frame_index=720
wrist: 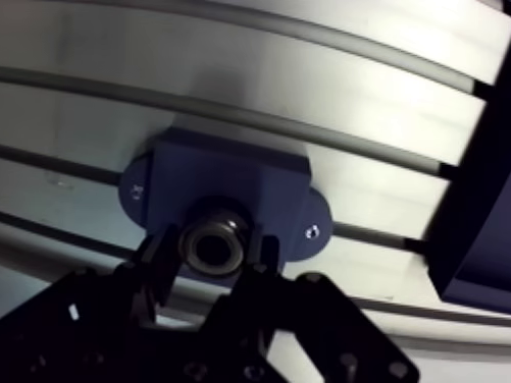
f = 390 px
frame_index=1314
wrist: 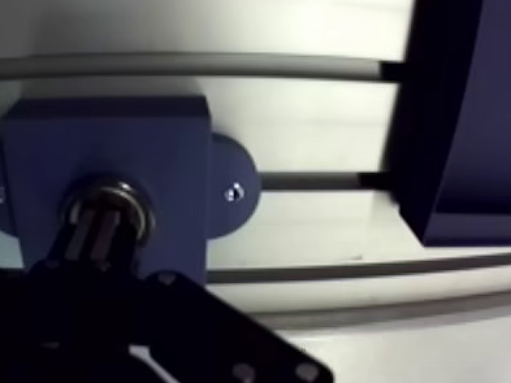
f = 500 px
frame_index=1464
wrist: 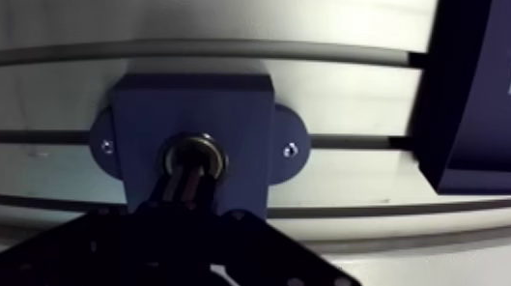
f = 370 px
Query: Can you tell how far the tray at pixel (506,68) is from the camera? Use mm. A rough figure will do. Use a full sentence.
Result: In camera coordinates, the tray at pixel (506,68) has a depth of 177mm.
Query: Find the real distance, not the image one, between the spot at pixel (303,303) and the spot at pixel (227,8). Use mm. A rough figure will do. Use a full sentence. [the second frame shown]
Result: The direct distance between the spot at pixel (303,303) and the spot at pixel (227,8) works out to 148mm.
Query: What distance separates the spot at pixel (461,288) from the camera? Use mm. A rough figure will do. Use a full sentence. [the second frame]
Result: Seen from the camera, the spot at pixel (461,288) lies at a depth of 265mm.
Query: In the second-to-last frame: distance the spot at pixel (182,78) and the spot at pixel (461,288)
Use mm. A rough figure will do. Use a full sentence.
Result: A straight line from the spot at pixel (182,78) to the spot at pixel (461,288) would be 194mm long.
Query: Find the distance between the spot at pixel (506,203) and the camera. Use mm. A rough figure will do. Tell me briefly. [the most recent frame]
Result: The camera depth at the spot at pixel (506,203) is 236mm.
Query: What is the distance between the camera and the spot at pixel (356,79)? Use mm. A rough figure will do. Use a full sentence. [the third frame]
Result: The range from the camera to the spot at pixel (356,79) is 185mm.
